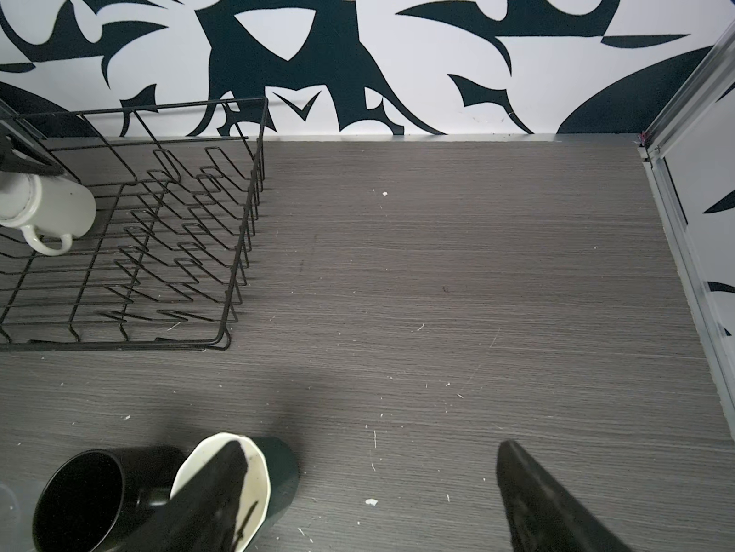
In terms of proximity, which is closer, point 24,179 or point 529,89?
point 24,179

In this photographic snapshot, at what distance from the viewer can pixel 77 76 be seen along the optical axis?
0.559 meters

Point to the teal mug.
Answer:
[280,473]

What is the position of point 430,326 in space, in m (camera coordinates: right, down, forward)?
(0.082, 0.062, 0.401)

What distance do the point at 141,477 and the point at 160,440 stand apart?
9.6cm

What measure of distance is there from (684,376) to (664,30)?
0.407m

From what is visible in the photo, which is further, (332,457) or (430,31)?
(430,31)

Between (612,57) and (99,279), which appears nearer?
(612,57)

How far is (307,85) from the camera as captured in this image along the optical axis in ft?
1.706

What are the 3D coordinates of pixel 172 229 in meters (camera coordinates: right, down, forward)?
(-0.312, -0.069, 0.505)

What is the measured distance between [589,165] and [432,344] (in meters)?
0.374

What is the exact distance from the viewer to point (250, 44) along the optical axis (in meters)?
0.479

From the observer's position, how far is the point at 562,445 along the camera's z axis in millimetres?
329

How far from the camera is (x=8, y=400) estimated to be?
0.426 meters

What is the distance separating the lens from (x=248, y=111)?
0.566 meters

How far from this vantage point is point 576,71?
44.8 cm

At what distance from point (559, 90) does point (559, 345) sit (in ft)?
1.201

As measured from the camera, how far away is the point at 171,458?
1.145 ft
